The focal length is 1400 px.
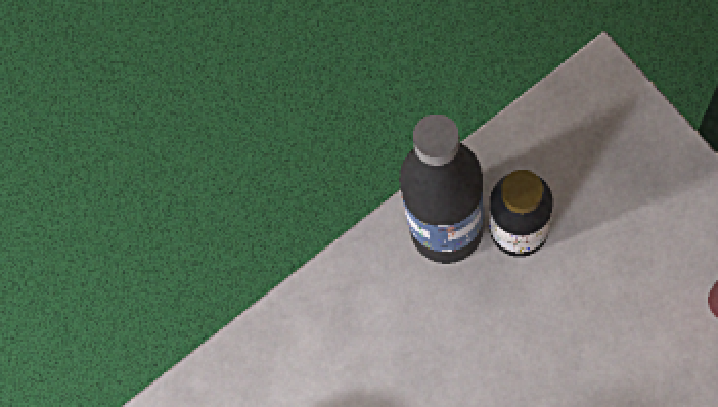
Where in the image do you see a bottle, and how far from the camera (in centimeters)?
[520, 213], 104.0 centimeters

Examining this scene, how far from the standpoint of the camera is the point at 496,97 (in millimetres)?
2129

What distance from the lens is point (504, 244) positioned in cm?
110.6

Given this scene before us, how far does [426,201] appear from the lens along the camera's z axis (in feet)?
3.243

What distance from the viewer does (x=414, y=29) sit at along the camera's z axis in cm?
217.2

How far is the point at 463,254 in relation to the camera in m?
1.117

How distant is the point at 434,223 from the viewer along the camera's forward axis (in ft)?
3.341

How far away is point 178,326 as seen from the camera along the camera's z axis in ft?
6.807

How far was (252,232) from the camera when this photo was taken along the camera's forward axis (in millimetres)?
2105
